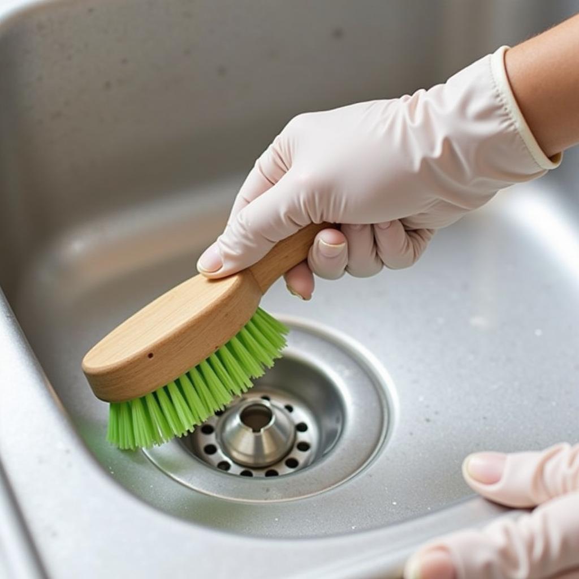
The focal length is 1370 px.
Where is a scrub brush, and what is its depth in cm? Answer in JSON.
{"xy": [191, 350], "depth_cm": 69.0}
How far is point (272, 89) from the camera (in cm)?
88.0
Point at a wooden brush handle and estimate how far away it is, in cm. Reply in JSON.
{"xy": [186, 324], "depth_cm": 68.1}
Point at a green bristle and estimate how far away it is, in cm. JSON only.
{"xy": [198, 388], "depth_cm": 71.7}
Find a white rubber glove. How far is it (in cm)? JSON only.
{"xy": [380, 177], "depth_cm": 68.8}
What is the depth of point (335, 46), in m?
0.88
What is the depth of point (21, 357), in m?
0.63
